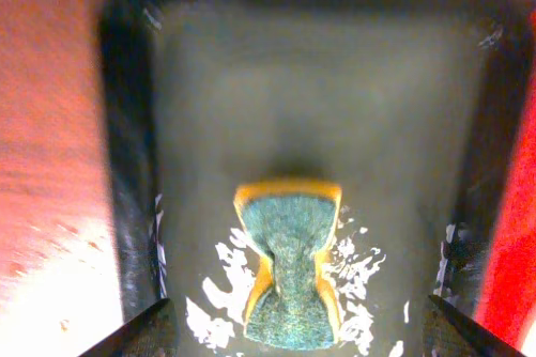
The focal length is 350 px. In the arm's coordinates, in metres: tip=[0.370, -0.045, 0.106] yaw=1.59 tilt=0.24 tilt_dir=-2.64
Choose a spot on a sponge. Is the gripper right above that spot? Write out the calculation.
Sponge: pixel (287, 207)
Spot straight below the gripper: (319, 218)
Error right in the image ≈ -0.017 m
Error up in the image ≈ 0.005 m
Image right, in the arm's axes = (cos(yaw), sin(yaw)) = (cos(1.59), sin(1.59)) = (-0.019, 1.000)
Image up, in the arm's axes = (-sin(yaw), cos(yaw)) = (-1.000, -0.019)
Move = error right × image right + error up × image up = -0.017 × (-0.019, 1.000) + 0.005 × (-1.000, -0.019) = (-0.005, -0.017) m
Goal = tip + move = (0.370, -0.045) + (-0.005, -0.017) = (0.365, -0.062) m
Length of the move = √((-0.005)² + (-0.017)²) = 0.018 m
Lined up (within 0.02 m)? 0.018 < 0.02, so yes
